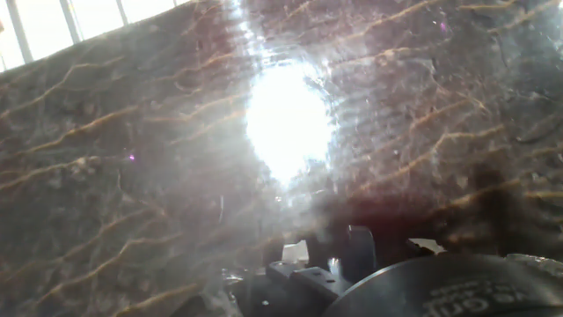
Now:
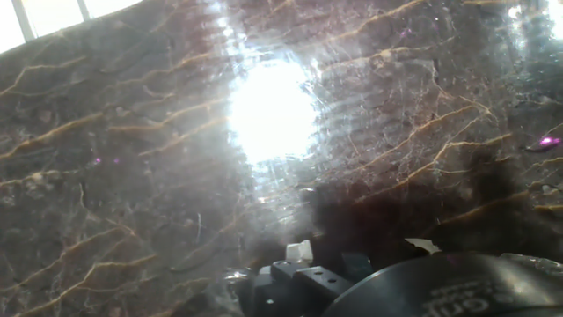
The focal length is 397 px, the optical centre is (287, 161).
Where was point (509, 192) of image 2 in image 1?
[502, 180]
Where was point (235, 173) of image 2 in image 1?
[254, 161]
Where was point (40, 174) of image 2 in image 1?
[83, 159]
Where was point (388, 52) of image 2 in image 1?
[391, 52]
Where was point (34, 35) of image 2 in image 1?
[80, 38]
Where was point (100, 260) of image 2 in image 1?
[133, 237]
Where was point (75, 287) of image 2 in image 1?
[110, 261]
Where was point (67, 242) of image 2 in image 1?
[104, 220]
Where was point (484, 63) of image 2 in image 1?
[478, 62]
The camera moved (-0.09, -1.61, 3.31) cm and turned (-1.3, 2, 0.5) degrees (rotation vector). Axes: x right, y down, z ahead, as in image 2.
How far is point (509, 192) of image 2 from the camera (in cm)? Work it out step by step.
In image 1: (502, 180)
Lens distortion: small
Without the rotation = (502, 180) rotated by (1.3, -2, -0.5) degrees = (484, 169)
Parallax in x = 484 − 509 = -25 px
Pixels from centre = 484 − 287 = 197 px
Depth = (focal length × move right − pixels from centre × move ahead) ÷ parallax = (397 × (-0.09) − 197 × 3.31) ÷ (-25) = (-35.73 − 652.07) ÷ (-25) = -687.8 ÷ (-25) = 27.5 cm
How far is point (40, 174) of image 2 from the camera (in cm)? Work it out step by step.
In image 1: (83, 159)
Lens distortion: small
Without the rotation = (83, 159) rotated by (1.3, -2, -0.5) degrees = (65, 152)
Parallax in x = 65 − 40 = 25 px
Pixels from centre = 65 − 287 = -222 px
Depth = (focal length × move right − pixels from centre × move ahead) ÷ parallax = (397 × (-0.09) − (-222) × 3.31) ÷ 25 = (-35.73 − (-734.82)) ÷ 25 = 699.09 ÷ 25 = 28.0 cm
